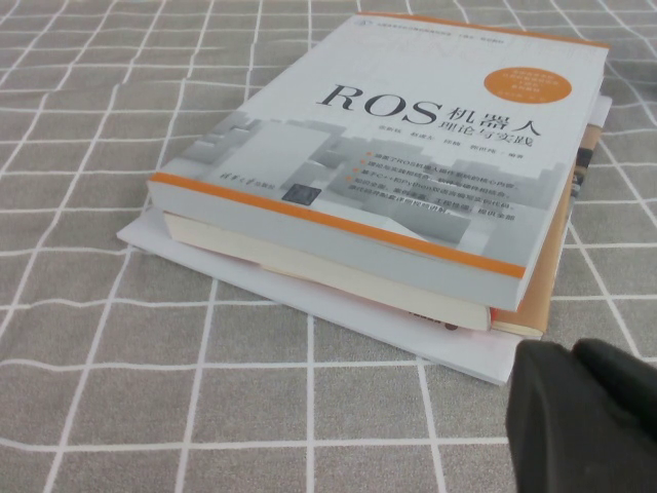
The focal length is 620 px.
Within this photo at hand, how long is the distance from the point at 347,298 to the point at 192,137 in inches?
7.57

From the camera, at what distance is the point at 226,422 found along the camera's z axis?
0.250 m

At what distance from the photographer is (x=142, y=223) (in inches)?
13.49

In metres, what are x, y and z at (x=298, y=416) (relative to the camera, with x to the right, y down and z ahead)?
(-0.013, 0.065, 0.250)

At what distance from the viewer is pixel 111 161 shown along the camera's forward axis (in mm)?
404

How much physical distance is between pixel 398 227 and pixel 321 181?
0.169 ft

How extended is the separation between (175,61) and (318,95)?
204 mm

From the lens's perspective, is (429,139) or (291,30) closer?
(429,139)

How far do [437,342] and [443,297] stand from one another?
25 mm

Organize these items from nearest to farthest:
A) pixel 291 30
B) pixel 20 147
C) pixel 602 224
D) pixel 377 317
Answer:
pixel 377 317, pixel 602 224, pixel 20 147, pixel 291 30

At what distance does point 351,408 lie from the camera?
0.251 m

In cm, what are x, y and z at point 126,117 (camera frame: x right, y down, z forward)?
(-14.5, -9.6, 44.6)

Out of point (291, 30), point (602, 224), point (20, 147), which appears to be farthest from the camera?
point (291, 30)

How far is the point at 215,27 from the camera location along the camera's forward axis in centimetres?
56.7

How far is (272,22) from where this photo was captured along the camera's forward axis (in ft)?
1.871

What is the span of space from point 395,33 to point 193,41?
0.667 ft

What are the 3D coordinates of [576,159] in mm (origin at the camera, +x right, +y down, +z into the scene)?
(136, -52, 349)

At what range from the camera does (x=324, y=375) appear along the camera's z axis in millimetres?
264

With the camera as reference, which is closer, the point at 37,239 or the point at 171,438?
the point at 171,438

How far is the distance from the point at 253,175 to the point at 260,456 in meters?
0.131

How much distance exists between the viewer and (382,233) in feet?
0.837

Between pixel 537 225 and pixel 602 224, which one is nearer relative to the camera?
pixel 537 225

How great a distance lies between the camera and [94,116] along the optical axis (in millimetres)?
451
